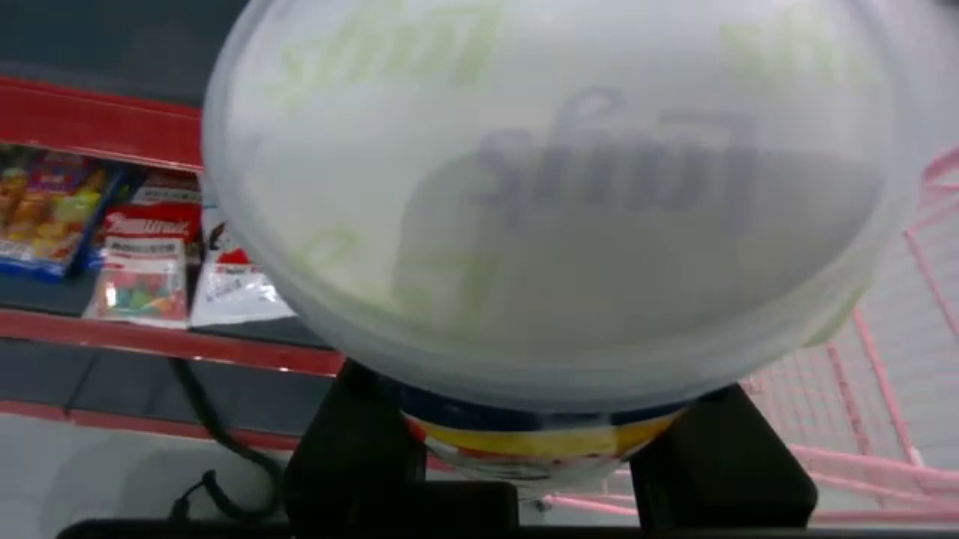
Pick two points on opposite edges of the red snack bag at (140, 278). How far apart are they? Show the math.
True size ~ 15.8 cm
Edges: (136, 322), (148, 206)
Apparent size = sqrt((148 - 136)**2 + (322 - 206)**2) = 117 px
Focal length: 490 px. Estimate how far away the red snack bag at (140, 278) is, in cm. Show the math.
Distance from the camera = focal length * true size / apparent size = 490 * 15.8 / 117 = 66.2 cm
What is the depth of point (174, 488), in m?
0.987
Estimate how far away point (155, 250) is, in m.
0.643
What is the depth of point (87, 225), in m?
0.661
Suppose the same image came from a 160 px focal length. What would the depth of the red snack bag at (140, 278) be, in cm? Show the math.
Distance from the camera = focal length * true size / apparent size = 160 * 15.8 / 117 = 21.6 cm
